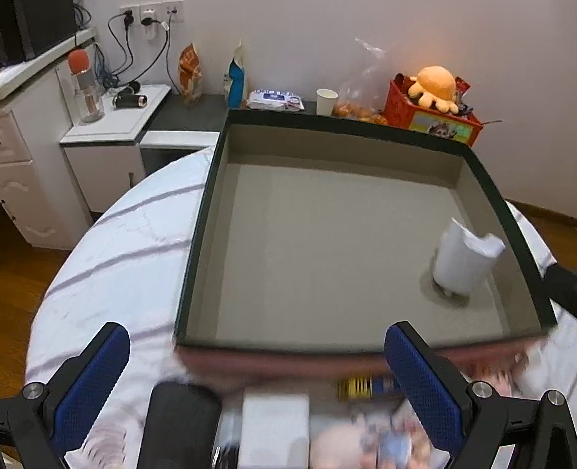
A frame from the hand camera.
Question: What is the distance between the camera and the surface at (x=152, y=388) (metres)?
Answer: 0.168 m.

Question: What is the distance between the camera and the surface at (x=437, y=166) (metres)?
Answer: 0.332 m.

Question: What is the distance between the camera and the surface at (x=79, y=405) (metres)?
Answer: 0.061 m.

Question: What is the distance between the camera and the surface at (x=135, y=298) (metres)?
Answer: 0.207 m.

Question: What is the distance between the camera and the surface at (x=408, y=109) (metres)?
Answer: 0.893 m.

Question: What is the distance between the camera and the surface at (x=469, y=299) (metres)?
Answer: 0.243 m.

